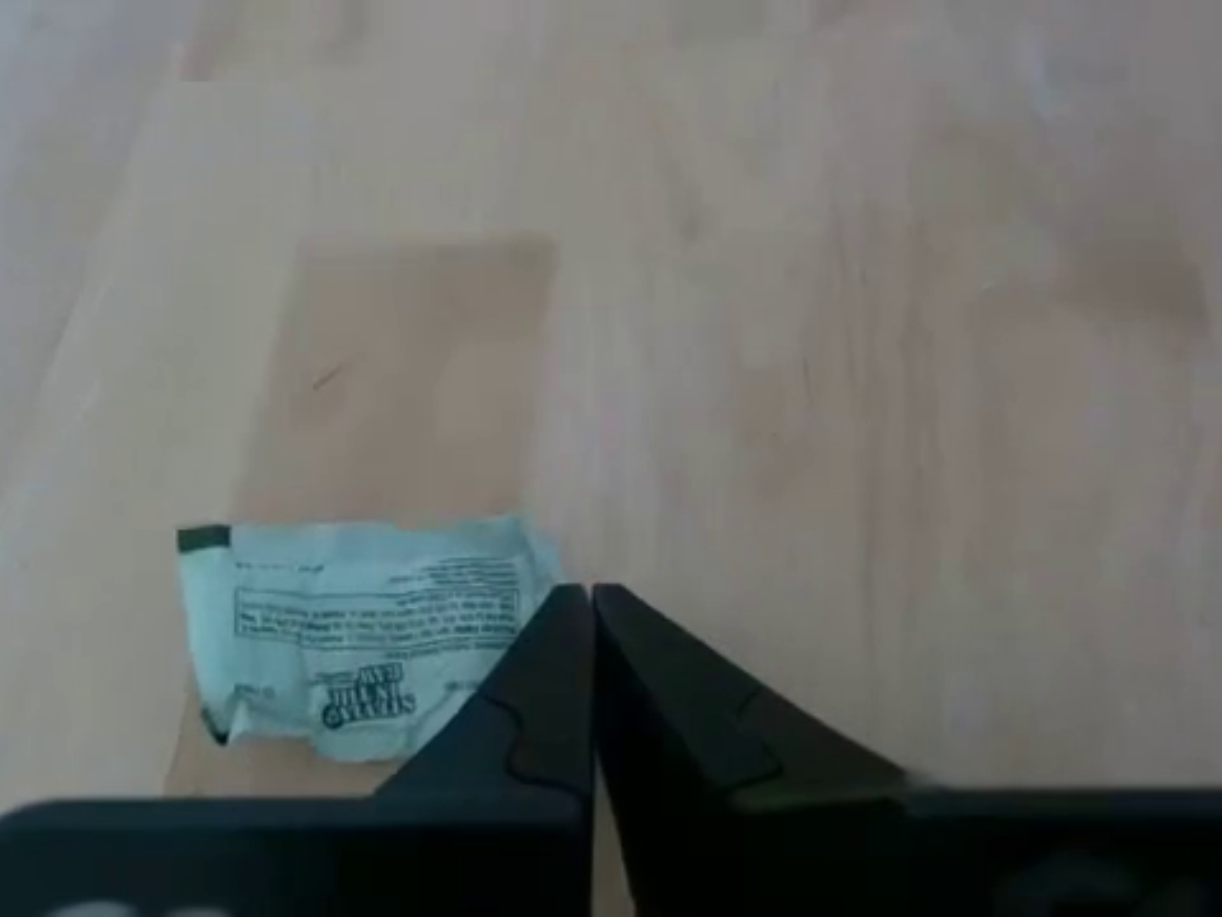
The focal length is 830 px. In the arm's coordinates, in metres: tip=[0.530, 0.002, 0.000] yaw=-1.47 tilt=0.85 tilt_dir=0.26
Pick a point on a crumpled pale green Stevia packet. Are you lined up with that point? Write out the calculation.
Crumpled pale green Stevia packet: pixel (362, 635)
Going straight down, the gripper lands at: (582, 611)
Error right in the image ≈ -0.027 m
Error up in the image ≈ -0.004 m
Image right, in the arm's axes = (cos(yaw), sin(yaw)) = (cos(-1.47), sin(-1.47)) = (0.101, -0.995)
Image up, in the arm's axes = (-sin(yaw), cos(yaw)) = (0.995, 0.101)
Move = error right × image right + error up × image up = -0.027 × (0.101, -0.995) + (-0.004) × (0.995, 0.101) = (-0.007, 0.026) m
New position = tip + move = (0.530, 0.002) + (-0.007, 0.026) = (0.523, 0.028) m
Distance to move = √((-0.007)² + 0.026²) = 0.027 m
Lined up (within 0.02 m)? 0.027 ≥ 0.02, so no
